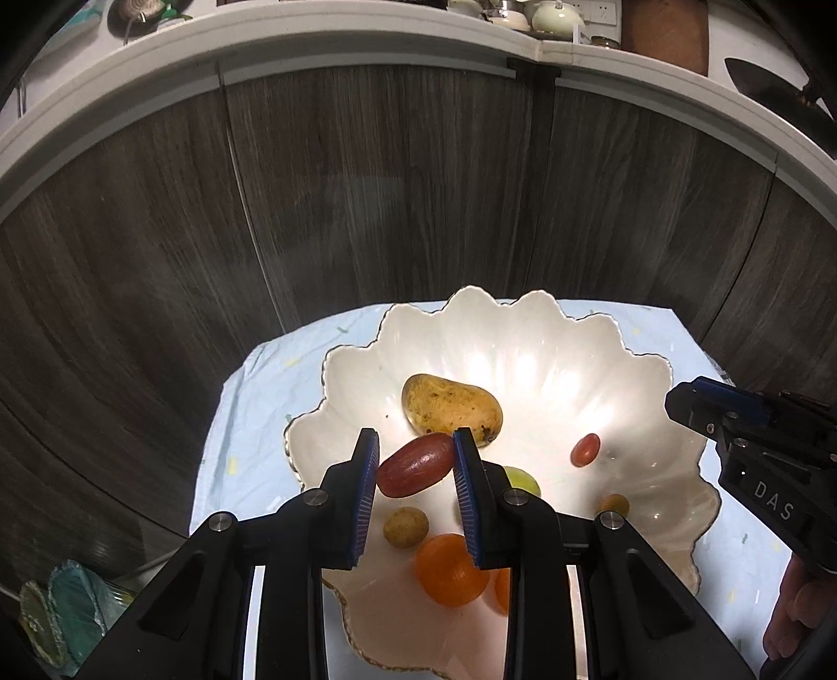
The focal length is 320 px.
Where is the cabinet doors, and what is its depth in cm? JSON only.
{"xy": [365, 208], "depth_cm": 34.3}
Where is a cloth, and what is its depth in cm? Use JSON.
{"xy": [245, 418], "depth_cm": 24.4}
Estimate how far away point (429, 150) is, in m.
0.340
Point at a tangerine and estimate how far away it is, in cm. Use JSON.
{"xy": [449, 570], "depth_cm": 13.5}
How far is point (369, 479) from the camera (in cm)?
9.3
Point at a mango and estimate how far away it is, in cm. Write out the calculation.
Pixel: (449, 405)
Endpoints: (401, 400), (502, 421)
Size in pixels = √((502 - 401)² + (421 - 400)²) = 103 px
Real size ≈ 7.2 cm
Depth = focal length · real size / size in pixels = 320 · 7.2 / 103 = 22.4 cm
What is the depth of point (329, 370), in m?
0.202
